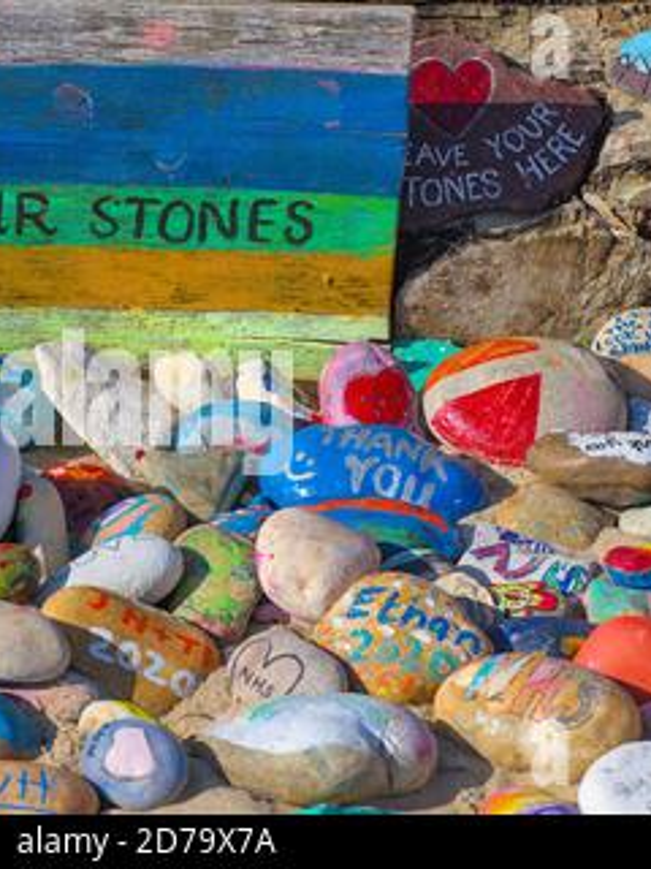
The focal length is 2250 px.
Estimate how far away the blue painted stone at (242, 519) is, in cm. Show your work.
Edge pixels: (211, 522), (274, 510)
Physical size ≈ 15.2 cm
Apparent size = √((274 − 211)² + (522 − 510)²) = 64 px
Depth = focal length × physical size ÷ apparent size = 2250 × 15.2 ÷ 64 = 534.4 cm
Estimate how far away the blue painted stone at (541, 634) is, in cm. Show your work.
Edge pixels: (494, 629), (584, 639)
Physical size ≈ 19.2 cm
Apparent size = √((584 − 494)² + (639 − 629)²) = 91 px
Depth = focal length × physical size ÷ apparent size = 2250 × 19.2 ÷ 91 = 474.7 cm
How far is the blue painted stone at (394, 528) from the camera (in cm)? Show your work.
Edge pixels: (306, 507), (460, 526)
Physical size ≈ 36.1 cm
Apparent size = √((460 − 306)² + (526 − 507)²) = 155 px
Depth = focal length × physical size ÷ apparent size = 2250 × 36.1 ÷ 155 = 524.0 cm
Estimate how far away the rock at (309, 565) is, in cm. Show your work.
Edge pixels: (277, 608), (364, 534)
Physical size ≈ 25.0 cm
Apparent size = √((364 − 277)² + (608 − 534)²) = 114 px
Depth = focal length × physical size ÷ apparent size = 2250 × 25.0 ÷ 114 = 493.4 cm
